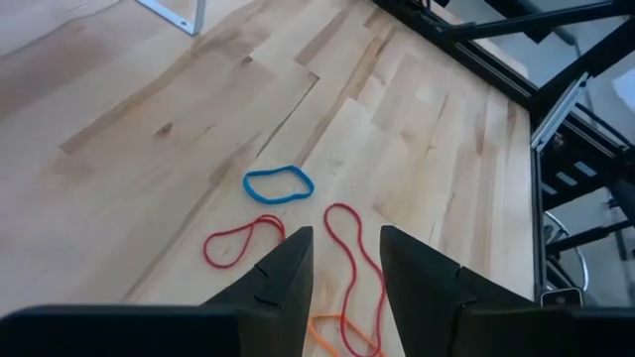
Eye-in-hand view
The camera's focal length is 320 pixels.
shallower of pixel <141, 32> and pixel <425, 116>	pixel <141, 32>
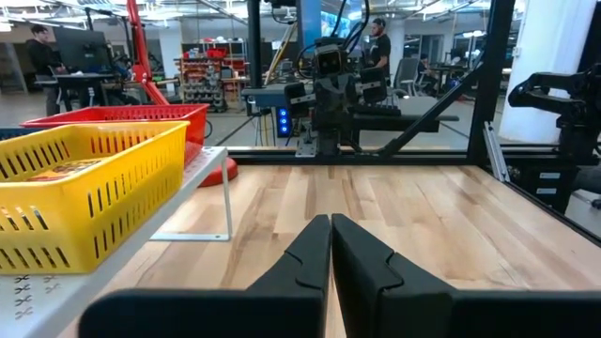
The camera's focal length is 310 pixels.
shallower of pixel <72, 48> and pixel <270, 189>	pixel <270, 189>
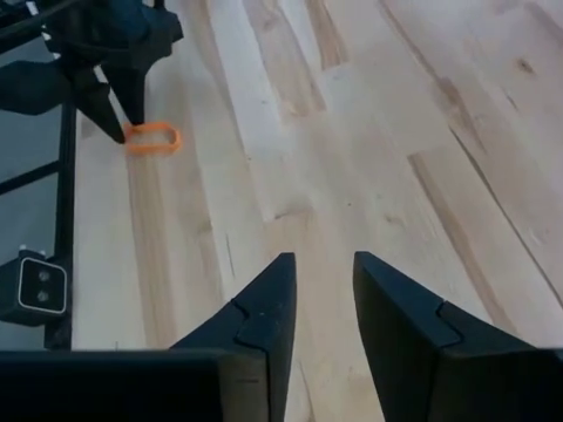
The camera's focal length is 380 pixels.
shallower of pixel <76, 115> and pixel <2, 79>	pixel <2, 79>
